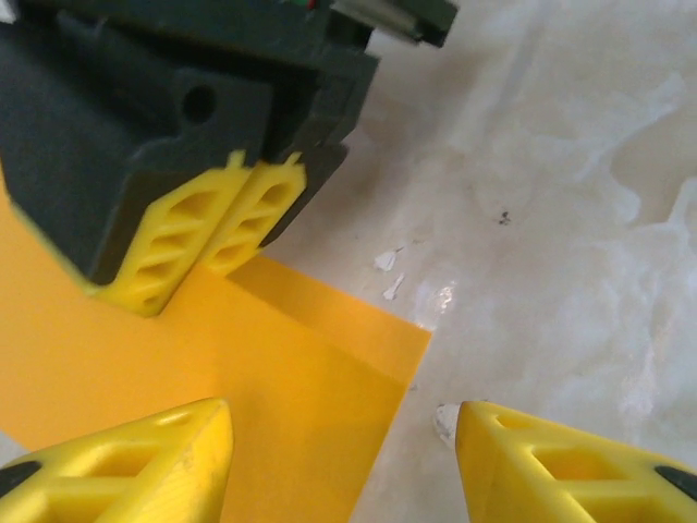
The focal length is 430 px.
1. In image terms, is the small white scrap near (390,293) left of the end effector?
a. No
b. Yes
a. No
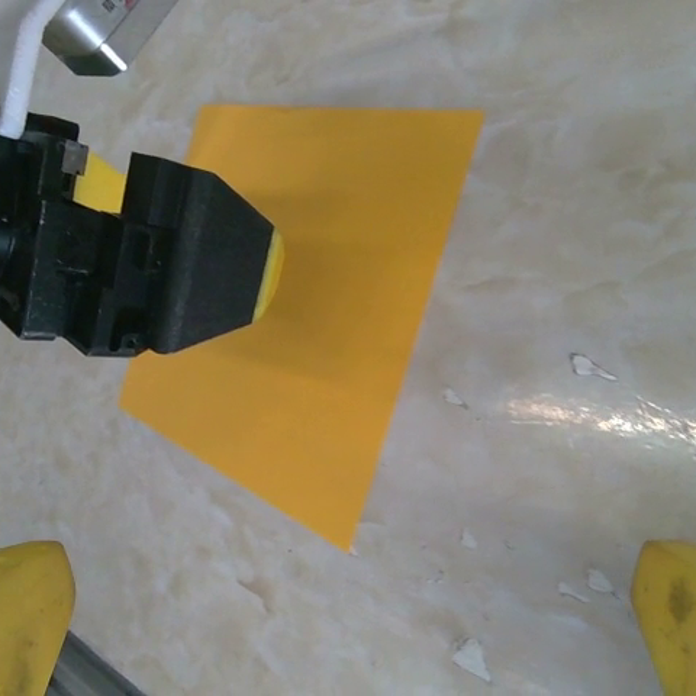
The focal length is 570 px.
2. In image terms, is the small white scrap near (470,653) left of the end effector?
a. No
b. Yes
a. No
